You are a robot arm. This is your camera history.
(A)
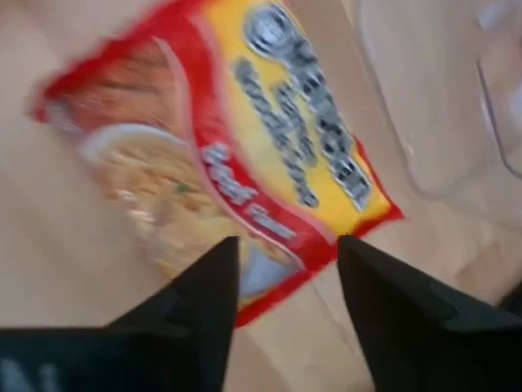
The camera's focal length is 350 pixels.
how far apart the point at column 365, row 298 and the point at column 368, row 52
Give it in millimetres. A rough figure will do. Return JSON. {"value_mm": 169}
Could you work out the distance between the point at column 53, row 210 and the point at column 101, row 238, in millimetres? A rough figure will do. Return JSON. {"value_mm": 24}
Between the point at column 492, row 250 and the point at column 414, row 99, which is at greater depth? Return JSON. {"value": "point at column 492, row 250"}
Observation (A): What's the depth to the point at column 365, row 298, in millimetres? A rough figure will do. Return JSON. {"value_mm": 87}
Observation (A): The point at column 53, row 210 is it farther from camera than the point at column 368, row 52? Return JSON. {"value": false}
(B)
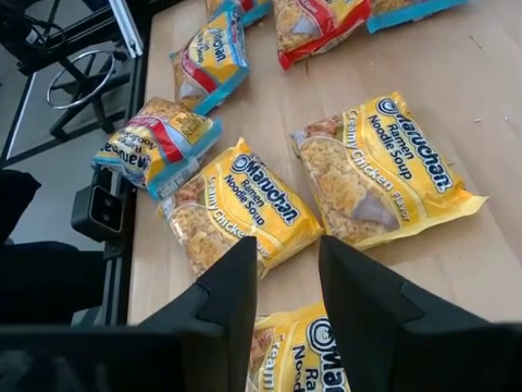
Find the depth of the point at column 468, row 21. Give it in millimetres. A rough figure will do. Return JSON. {"value_mm": 379}
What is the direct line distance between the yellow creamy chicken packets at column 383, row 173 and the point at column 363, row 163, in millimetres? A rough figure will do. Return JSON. {"value_mm": 18}
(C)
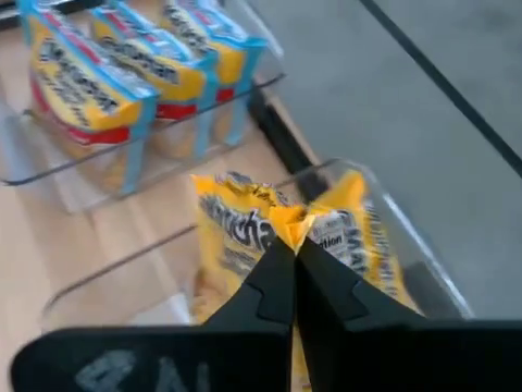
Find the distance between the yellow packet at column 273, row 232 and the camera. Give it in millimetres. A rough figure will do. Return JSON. {"value_mm": 110}
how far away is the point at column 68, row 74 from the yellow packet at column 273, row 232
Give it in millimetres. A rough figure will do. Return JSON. {"value_mm": 259}
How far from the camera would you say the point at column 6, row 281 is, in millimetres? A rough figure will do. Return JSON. {"value_mm": 298}
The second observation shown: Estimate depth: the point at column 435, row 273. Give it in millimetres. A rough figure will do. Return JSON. {"value_mm": 266}
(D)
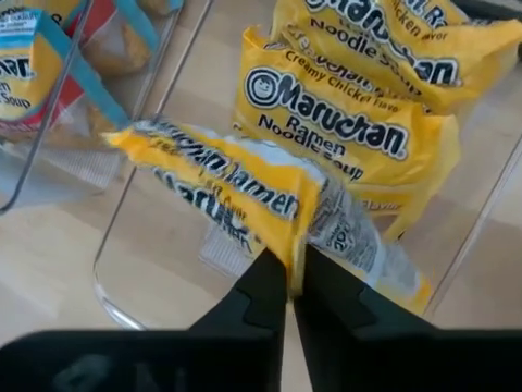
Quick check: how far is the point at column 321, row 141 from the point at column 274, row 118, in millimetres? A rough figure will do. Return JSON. {"value_mm": 28}
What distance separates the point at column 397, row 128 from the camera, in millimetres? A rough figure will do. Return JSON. {"value_mm": 169}
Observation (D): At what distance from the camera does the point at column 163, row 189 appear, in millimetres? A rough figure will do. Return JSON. {"value_mm": 297}
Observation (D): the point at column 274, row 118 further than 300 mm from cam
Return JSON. {"value": false}
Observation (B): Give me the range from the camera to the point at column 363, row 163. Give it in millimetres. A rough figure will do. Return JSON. {"value_mm": 291}
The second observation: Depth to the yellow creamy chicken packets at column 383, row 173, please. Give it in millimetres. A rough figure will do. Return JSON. {"value_mm": 282}
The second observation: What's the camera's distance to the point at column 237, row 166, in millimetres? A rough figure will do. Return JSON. {"value_mm": 353}
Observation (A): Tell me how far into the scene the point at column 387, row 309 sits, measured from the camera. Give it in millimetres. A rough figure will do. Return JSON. {"value_mm": 76}
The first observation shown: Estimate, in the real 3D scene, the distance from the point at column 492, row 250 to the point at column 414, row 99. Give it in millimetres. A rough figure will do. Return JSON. {"value_mm": 139}
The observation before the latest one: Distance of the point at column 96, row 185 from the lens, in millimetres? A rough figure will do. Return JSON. {"value_mm": 328}
